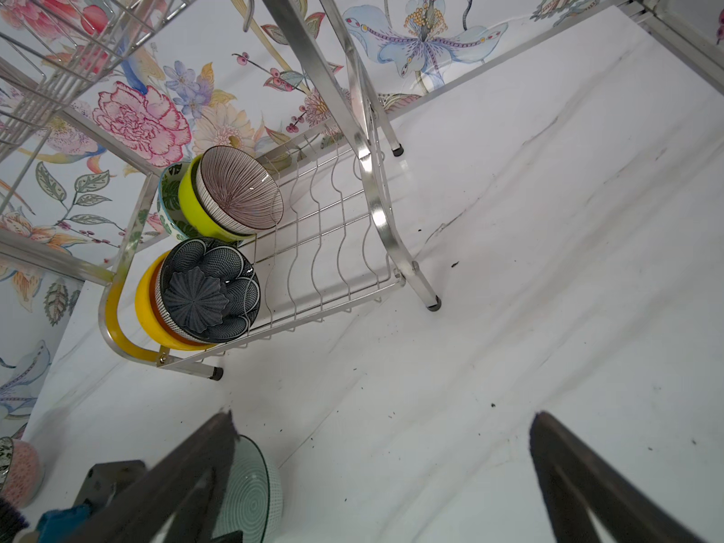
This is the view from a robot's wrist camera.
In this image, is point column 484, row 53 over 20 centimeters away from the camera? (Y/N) Y.
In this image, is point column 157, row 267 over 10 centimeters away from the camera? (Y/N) Y.
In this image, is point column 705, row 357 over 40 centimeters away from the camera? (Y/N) N.
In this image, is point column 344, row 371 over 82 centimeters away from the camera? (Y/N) N.
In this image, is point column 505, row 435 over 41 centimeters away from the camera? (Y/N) N.
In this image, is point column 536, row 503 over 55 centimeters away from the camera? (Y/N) N.
